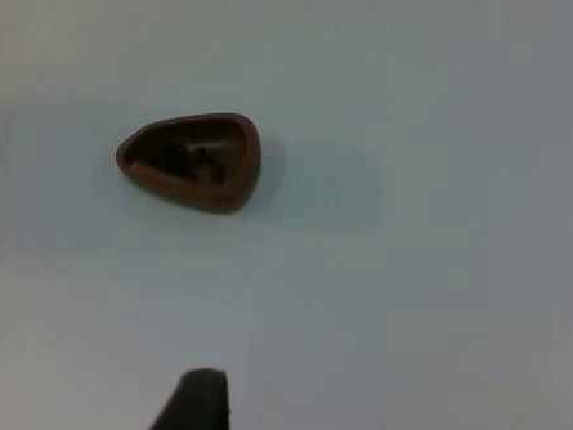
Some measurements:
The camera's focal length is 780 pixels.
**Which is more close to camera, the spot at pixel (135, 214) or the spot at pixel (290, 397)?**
The closer one is the spot at pixel (290, 397).

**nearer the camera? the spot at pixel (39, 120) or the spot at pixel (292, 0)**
That's the spot at pixel (39, 120).

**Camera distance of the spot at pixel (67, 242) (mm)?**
Somewhere near 485 millimeters.

